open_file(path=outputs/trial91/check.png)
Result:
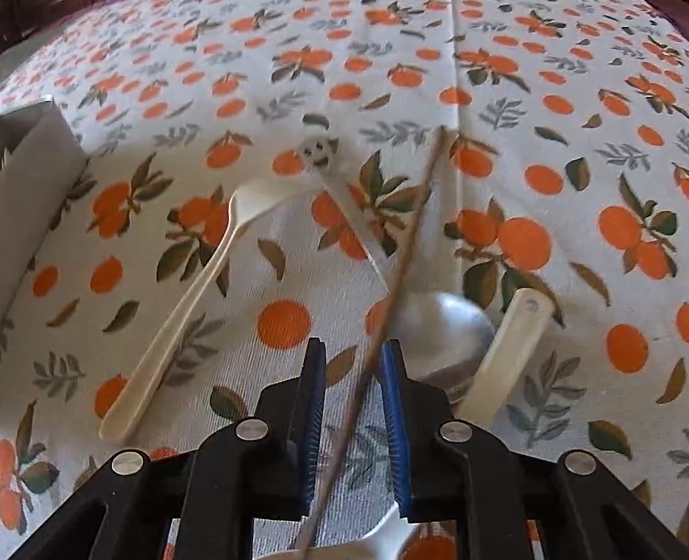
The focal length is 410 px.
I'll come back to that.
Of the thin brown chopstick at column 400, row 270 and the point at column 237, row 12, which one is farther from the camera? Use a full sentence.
Of the point at column 237, row 12 and the thin brown chopstick at column 400, row 270, the one with the larger depth is the point at column 237, row 12.
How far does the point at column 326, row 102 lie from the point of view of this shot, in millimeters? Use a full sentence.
The depth of the point at column 326, row 102 is 235 mm.
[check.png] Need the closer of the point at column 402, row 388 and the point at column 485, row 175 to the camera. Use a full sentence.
Checking the point at column 402, row 388 against the point at column 485, row 175, the one with less depth is the point at column 402, row 388.
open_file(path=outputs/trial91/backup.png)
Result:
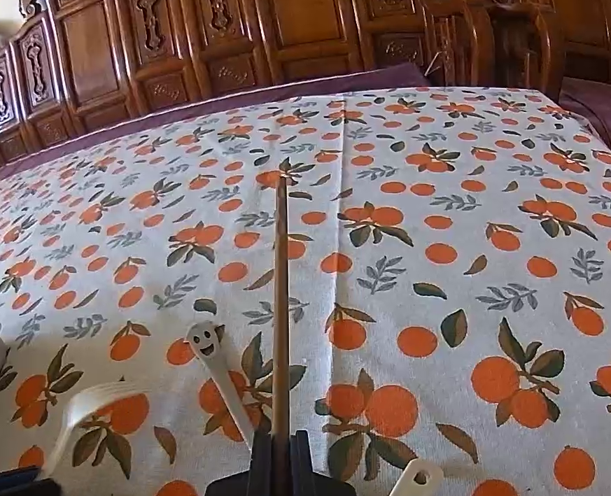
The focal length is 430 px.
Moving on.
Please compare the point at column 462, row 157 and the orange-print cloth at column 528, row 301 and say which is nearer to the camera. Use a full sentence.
Of the orange-print cloth at column 528, row 301 and the point at column 462, row 157, the one nearer the lens is the orange-print cloth at column 528, row 301.
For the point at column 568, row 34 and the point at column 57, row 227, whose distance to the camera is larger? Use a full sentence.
Looking at the point at column 568, row 34 and the point at column 57, row 227, the one further back is the point at column 568, row 34.
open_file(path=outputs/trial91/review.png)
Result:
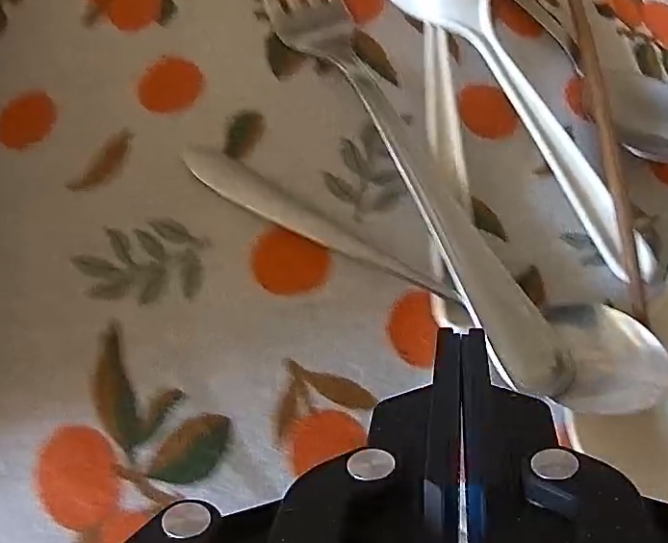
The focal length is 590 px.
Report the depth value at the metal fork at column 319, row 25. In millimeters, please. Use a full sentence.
The distance from the camera to the metal fork at column 319, row 25 comes out to 183 mm.
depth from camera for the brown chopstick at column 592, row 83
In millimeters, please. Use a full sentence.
The range from the camera to the brown chopstick at column 592, row 83 is 183 mm.
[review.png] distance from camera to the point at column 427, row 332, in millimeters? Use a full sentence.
The point at column 427, row 332 has a depth from the camera of 156 mm.
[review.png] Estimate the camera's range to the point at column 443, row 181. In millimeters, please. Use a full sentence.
The z-distance from the camera to the point at column 443, row 181 is 168 mm.
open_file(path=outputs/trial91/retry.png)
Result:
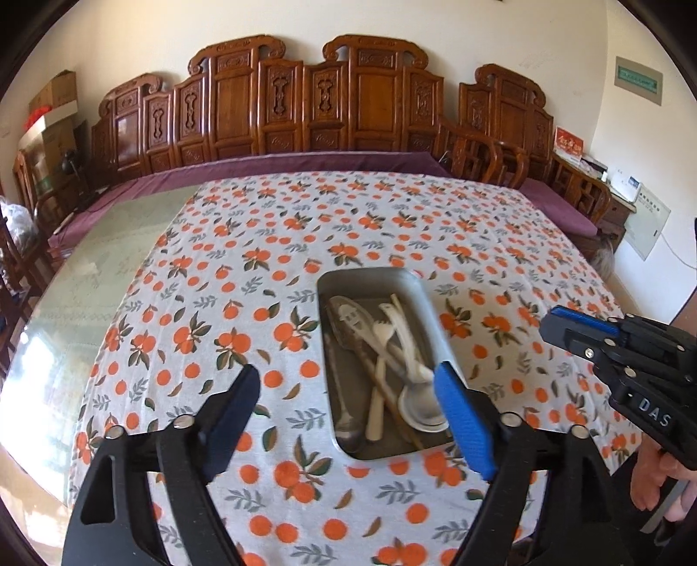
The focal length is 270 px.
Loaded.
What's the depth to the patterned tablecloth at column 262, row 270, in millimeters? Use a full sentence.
The estimated depth of the patterned tablecloth at column 262, row 270 from the camera is 385 mm.
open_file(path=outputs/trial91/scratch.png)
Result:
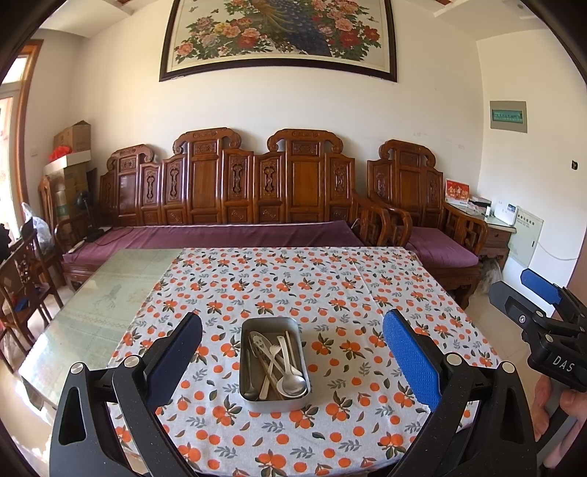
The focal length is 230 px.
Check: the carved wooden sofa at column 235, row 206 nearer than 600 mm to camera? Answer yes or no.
no
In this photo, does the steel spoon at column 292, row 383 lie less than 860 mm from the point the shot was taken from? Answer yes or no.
yes
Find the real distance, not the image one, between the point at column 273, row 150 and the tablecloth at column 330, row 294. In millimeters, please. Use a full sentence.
Taking depth into account, the point at column 273, row 150 and the tablecloth at column 330, row 294 are 1146 mm apart.
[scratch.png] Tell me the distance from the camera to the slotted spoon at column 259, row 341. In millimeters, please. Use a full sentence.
The slotted spoon at column 259, row 341 lies at roughly 451 mm from the camera.
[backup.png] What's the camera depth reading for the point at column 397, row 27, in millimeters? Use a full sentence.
The depth of the point at column 397, row 27 is 1091 mm.
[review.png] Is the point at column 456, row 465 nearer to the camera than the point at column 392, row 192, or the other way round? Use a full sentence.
Between the point at column 392, row 192 and the point at column 456, row 465, the lens is nearest to the point at column 456, row 465.
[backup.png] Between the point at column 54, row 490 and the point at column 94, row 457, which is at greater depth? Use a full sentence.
Measured from the camera, the farther of the point at column 54, row 490 and the point at column 94, row 457 is the point at column 94, row 457.
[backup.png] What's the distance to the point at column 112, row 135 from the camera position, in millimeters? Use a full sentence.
The z-distance from the camera to the point at column 112, row 135 is 1141 mm.
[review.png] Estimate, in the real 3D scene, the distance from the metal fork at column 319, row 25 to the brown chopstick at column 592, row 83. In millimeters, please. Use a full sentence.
The distance separating the metal fork at column 319, row 25 and the brown chopstick at column 592, row 83 is roughly 96 mm.
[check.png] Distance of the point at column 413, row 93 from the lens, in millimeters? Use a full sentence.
In camera coordinates, the point at column 413, row 93 has a depth of 231 mm.
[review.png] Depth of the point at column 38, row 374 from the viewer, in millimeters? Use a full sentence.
The depth of the point at column 38, row 374 is 142 mm.
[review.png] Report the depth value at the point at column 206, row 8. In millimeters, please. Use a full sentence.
The distance from the camera to the point at column 206, row 8 comes out to 183 mm.
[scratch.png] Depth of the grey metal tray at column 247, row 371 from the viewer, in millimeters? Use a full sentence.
From the lens, the grey metal tray at column 247, row 371 is about 405 mm away.
